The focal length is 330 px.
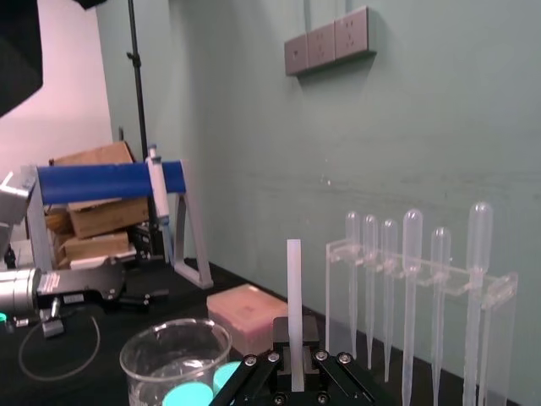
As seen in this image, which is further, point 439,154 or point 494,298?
point 439,154

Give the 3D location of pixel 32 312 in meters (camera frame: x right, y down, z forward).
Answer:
(-0.286, 0.123, 0.390)

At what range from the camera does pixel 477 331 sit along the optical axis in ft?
0.812

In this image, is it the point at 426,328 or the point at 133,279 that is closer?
the point at 426,328

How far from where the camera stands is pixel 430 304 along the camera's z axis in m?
0.656

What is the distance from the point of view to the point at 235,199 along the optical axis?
1.256m

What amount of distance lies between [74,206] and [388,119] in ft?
5.395

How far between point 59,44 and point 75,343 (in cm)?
254.3

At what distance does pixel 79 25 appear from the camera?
7.740 feet

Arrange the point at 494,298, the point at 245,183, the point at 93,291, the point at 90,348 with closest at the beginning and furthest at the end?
the point at 494,298 < the point at 93,291 < the point at 90,348 < the point at 245,183

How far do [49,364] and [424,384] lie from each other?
0.504 m

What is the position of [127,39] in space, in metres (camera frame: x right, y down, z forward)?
(-0.900, -1.039, 2.025)

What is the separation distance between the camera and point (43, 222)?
0.546 m

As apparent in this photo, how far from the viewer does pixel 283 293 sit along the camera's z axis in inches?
43.62

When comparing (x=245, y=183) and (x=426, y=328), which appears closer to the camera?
(x=426, y=328)

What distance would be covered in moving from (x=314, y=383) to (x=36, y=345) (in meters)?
0.556

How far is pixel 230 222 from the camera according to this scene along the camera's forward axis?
51.79 inches

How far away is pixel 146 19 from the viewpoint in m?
1.681

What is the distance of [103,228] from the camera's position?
1829 millimetres

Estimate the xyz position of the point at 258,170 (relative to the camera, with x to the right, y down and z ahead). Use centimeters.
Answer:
(-5.2, -12.7, 111.6)

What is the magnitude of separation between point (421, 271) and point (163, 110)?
1652 mm

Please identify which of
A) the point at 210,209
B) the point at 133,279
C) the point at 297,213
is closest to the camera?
the point at 133,279

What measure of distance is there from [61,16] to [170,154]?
1.549 metres
